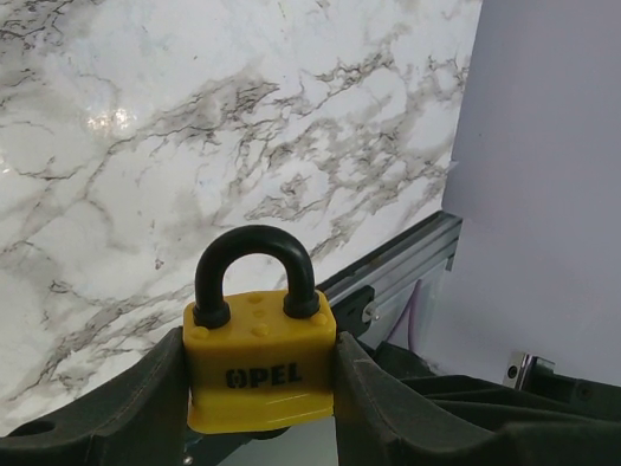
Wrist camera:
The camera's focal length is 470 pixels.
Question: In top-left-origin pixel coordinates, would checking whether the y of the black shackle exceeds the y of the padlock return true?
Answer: no

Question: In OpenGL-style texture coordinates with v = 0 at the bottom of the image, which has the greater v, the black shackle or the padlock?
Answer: the black shackle

